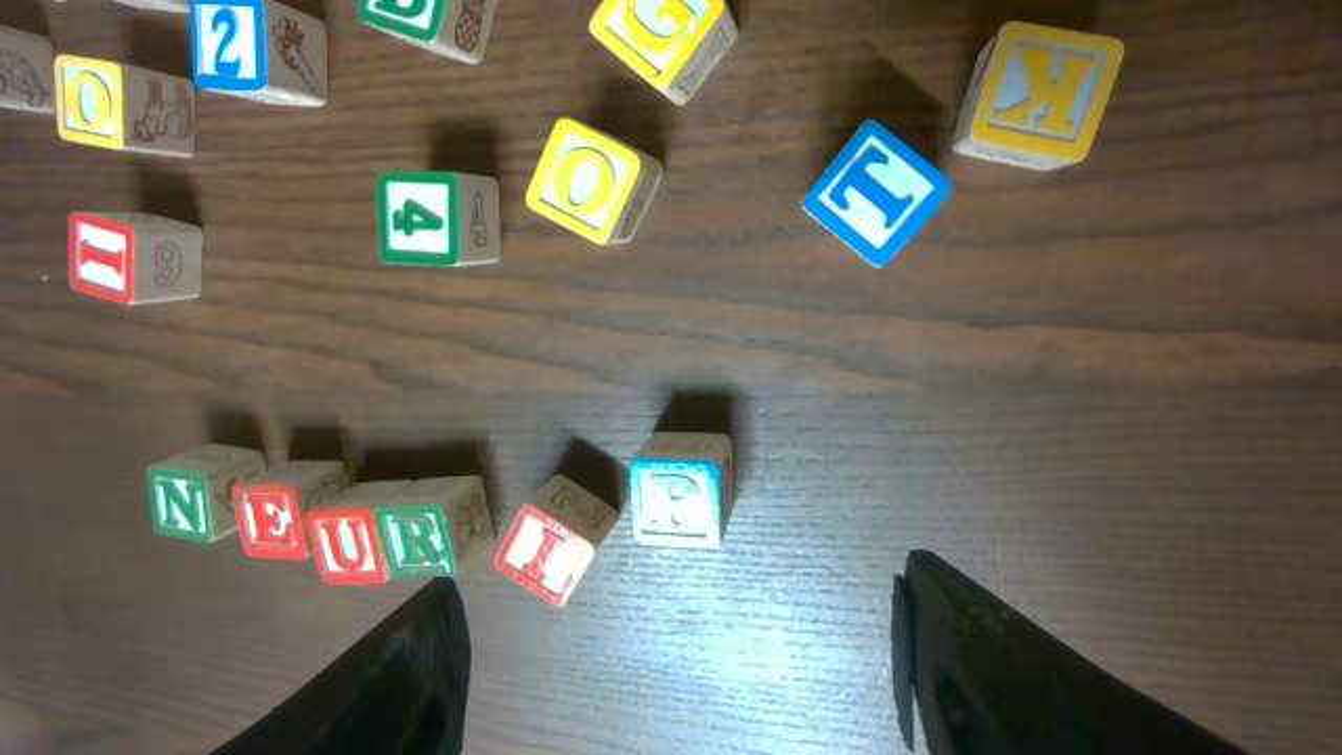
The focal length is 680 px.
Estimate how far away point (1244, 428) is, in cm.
20.6
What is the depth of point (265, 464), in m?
0.29
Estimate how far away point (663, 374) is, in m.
0.25
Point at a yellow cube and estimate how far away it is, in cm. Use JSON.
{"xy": [598, 179], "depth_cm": 20.7}
